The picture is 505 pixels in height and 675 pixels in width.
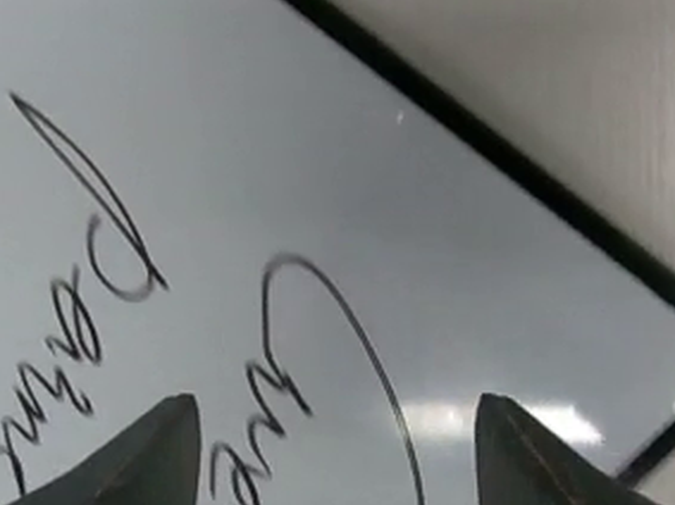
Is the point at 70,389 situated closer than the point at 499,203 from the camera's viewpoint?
No

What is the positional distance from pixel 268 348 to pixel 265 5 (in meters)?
0.077

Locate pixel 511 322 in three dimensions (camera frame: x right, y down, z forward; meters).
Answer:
(0.038, 0.016, 0.204)

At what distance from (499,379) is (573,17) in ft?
0.258

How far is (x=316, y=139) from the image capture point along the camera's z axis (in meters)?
0.205

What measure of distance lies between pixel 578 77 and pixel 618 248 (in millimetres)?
37

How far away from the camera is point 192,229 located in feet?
0.711

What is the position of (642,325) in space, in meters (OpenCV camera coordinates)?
(0.065, 0.016, 0.198)

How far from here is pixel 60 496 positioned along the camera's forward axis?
0.100 m

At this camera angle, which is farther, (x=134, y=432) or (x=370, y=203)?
(x=370, y=203)

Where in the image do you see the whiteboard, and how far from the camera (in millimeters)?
(53, 325), 231 millimeters

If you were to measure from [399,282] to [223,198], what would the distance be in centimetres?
4.4

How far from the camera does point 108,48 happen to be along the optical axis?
8.31 inches

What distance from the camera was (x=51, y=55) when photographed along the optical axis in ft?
0.705

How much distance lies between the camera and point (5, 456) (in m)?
0.244

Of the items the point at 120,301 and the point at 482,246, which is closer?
the point at 482,246

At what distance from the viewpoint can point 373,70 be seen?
0.199 m

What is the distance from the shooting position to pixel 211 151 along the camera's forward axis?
0.693ft
